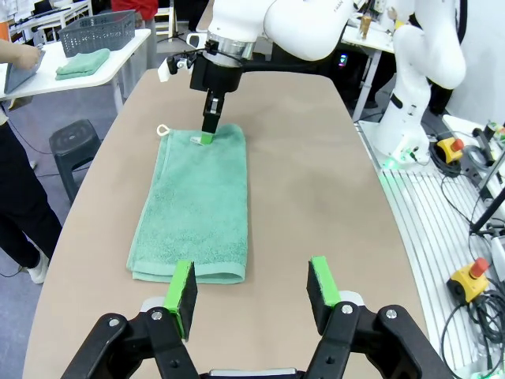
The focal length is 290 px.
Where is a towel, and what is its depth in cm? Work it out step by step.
Pixel: (193, 217)
Endpoints: (145, 204), (246, 204)
Size in pixels = 246 - 145 = 101 px
Real size: about 17.4 cm
Distance from the camera = focal length * real size / size in pixels = 290 * 17.4 / 101 = 50.0 cm
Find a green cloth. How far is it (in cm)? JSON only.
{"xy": [83, 65], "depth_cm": 79.5}
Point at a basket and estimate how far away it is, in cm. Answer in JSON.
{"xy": [109, 31], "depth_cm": 92.0}
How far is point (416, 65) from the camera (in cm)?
62.8
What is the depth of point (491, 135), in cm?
90.0
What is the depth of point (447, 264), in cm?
59.2
